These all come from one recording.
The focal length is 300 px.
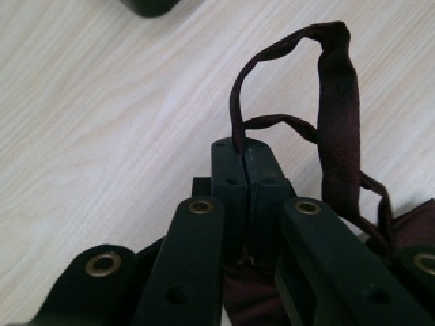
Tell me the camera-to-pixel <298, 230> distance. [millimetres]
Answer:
About 68 mm from the camera.
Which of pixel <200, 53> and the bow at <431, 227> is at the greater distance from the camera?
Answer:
Pixel <200, 53>, by depth.
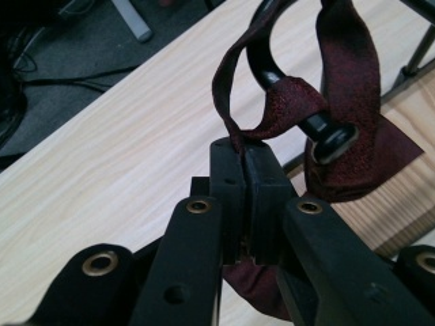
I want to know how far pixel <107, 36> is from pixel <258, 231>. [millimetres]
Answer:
Close to 1472 mm.
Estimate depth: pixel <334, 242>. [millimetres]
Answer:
63 mm, roughly.
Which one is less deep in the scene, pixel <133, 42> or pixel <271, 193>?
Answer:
Pretty sure it's pixel <271, 193>.
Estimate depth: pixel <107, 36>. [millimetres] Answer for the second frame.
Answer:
Maybe 1332 mm.
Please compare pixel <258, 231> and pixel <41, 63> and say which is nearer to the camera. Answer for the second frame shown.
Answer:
Pixel <258, 231> is the nearer one.
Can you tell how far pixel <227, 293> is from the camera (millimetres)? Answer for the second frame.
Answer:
Roughly 246 mm.
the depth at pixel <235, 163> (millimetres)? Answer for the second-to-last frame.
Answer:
Its depth is about 100 mm.
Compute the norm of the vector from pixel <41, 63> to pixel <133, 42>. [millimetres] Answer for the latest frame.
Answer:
Best guess: 496 mm.
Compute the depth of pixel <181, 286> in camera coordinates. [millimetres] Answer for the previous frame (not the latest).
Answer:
52 mm or so.
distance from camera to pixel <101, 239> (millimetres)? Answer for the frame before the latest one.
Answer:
The depth is 172 mm.
